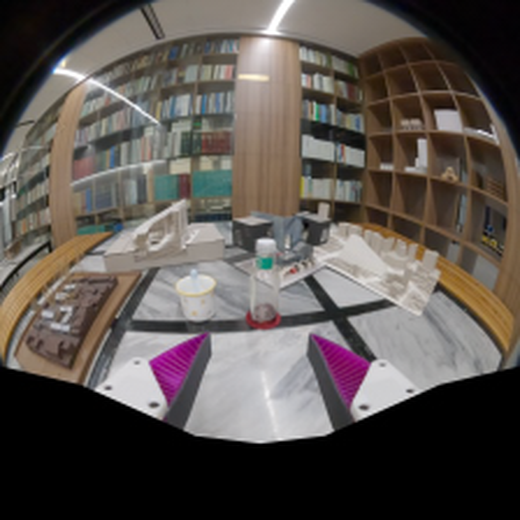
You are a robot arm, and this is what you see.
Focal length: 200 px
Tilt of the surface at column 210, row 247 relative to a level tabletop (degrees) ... 87
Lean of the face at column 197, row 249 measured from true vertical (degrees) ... 2
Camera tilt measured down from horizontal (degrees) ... 24
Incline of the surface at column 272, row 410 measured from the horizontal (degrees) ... 0
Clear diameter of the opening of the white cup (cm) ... 8.5
